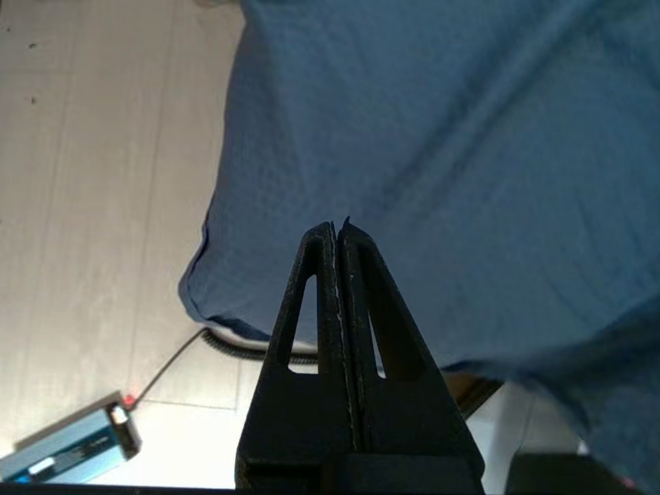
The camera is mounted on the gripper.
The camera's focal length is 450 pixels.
<question>depth from camera for pixel (546, 303)
(A) 2816 millimeters
(B) 281 millimeters
(C) 606 millimeters
(D) 1307 millimeters</question>
<answer>B</answer>
<question>How far from the camera would you say pixel (564, 392) is?
(A) 161 millimeters
(B) 346 millimeters
(C) 1611 millimeters
(D) 747 millimeters</question>
<answer>B</answer>
<question>distance pixel (59, 368) and pixel (237, 162)
(A) 2509 millimeters
(B) 881 millimeters
(C) 522 millimeters
(D) 1487 millimeters</question>
<answer>B</answer>
<question>What's the 3D distance pixel (374, 112) to pixel (480, 216)?
(A) 173 millimeters
(B) 360 millimeters
(C) 83 millimeters
(D) 749 millimeters</question>
<answer>C</answer>
<question>What's the straight distance from pixel (537, 126) over to pixel (546, 303)?
(A) 106 millimeters
(B) 215 millimeters
(C) 52 millimeters
(D) 437 millimeters</question>
<answer>A</answer>
<question>Find the distance between pixel (59, 368) and the camera.
(A) 1328 millimeters
(B) 1921 millimeters
(C) 2778 millimeters
(D) 919 millimeters</question>
<answer>D</answer>
